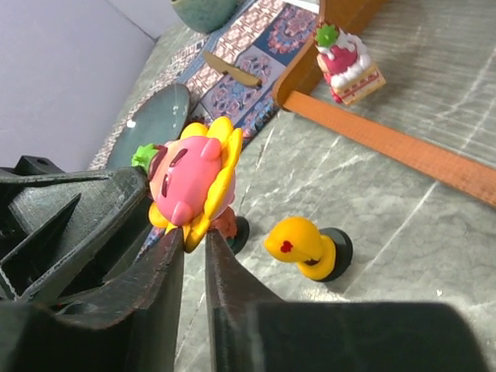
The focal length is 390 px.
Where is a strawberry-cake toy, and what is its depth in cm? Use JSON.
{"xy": [190, 170], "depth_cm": 14.1}
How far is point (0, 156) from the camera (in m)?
0.753
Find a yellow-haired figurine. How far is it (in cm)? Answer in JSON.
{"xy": [321, 252], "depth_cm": 28.5}
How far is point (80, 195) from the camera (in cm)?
18.2
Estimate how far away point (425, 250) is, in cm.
26.3
